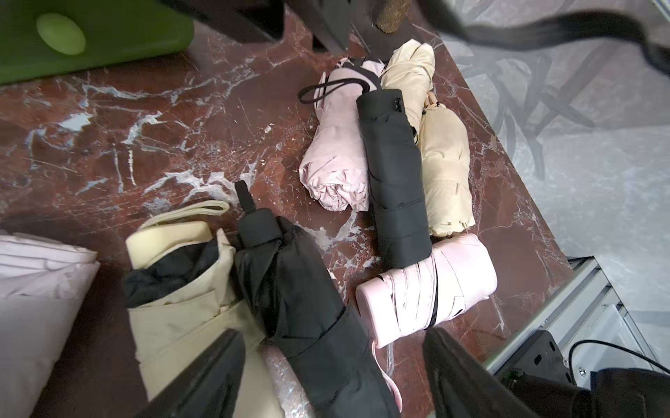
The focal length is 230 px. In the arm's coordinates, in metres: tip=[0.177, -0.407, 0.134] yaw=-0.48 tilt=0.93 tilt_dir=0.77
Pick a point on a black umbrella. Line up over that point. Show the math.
Black umbrella: pixel (315, 328)
Spot straight below the gripper: (293, 330)
Gap right in the image ~ 0.014 m
Gap up in the image ~ 0.001 m
Image right, in the arm's axes = (cos(yaw), sin(yaw)) = (cos(-0.48), sin(-0.48)) = (0.887, -0.462)
Image up, in the arm's axes = (-sin(yaw), cos(yaw)) = (0.462, 0.887)
Move = gap right * image right + gap up * image up = 0.014 * (0.887, -0.462) + 0.001 * (0.462, 0.887) = (0.013, -0.006) m
New position = tip + move = (0.177, -0.407) + (0.013, -0.006) = (0.190, -0.413) m
Length of the move = sqrt(0.013**2 + (-0.006)**2) = 0.014 m
Lined up to begin with (within 0.02 m)? 0.014 < 0.02, so yes
